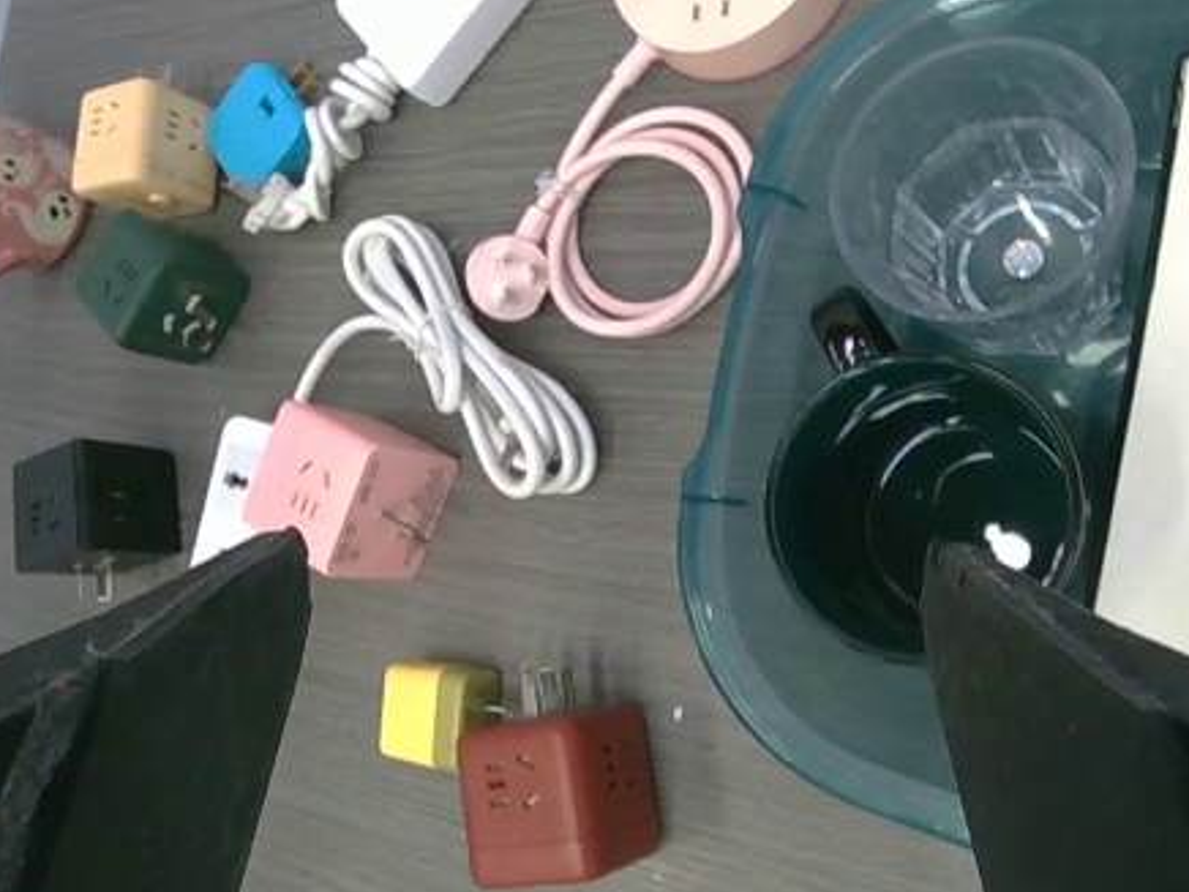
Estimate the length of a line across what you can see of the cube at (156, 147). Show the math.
True span ~ 6.7 cm
Opposite edges: (77, 147), (208, 147)
Span in the image = 208 - 77 = 131 px
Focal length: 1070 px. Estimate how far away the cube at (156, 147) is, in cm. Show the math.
Depth = focal length * true span / span in the image = 1070 * 6.7 / 131 = 54.7 cm
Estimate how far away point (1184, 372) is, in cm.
29.6
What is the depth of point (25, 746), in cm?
8.1
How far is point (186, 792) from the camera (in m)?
0.11
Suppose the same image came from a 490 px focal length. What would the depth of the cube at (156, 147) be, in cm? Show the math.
Depth = focal length * true span / span in the image = 490 * 6.7 / 131 = 25.1 cm
